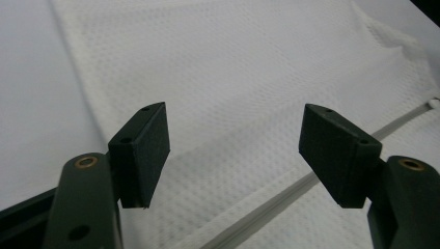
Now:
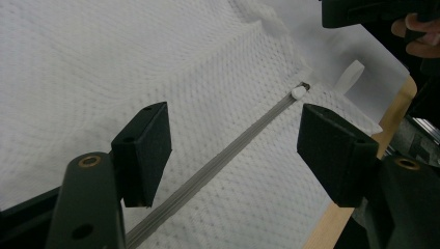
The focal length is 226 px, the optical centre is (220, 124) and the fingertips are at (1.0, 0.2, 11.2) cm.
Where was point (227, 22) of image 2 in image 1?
[368, 46]
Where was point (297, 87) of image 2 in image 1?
[433, 99]
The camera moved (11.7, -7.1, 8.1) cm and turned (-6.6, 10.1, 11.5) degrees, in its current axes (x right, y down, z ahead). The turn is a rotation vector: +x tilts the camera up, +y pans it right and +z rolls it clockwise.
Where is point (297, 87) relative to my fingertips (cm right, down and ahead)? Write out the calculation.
In image 1: (433, 99)
Lens distortion: small
Corrected for the turn = (433, 99) rotated by (6.6, -10.1, -11.5) degrees = (362, 43)
Disparity in x = 362 − 297 = 65 px
Pixels from centre = 362 − 220 = 142 px
Depth = (focal length × move right − pixels from centre × move ahead) / disparity = (226 × 11.7 − 142 × 8.1) / 65 = (2644.2 − 1150.2) / 65 = 1494 / 65 = 23.0 cm
Right of the camera = (x − centre x) × depth / focal length = (297 − 220) × 23.0 / 226 = 7.8 cm
Down from the camera = (y − centre y) × depth / focal length = (87 − 124) × 23.0 / 226 = -3.8 cm
From the fingertips = (right, down, depth) − fingertips = (7.8, -3.8, 23.0) − (1.0, 0.2, 11.2) = (6.8, -4.0, 11.8) cm
Between the fingers? no
